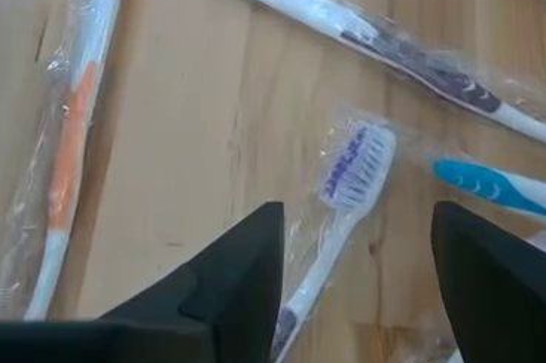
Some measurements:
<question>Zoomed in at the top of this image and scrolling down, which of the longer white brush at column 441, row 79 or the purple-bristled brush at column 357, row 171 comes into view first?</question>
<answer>The longer white brush.</answer>
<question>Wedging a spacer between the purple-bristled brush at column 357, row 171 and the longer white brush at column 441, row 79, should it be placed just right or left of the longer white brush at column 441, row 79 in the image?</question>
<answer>Left.</answer>
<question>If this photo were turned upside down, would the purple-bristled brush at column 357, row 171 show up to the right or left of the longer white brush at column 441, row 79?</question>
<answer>Right.</answer>
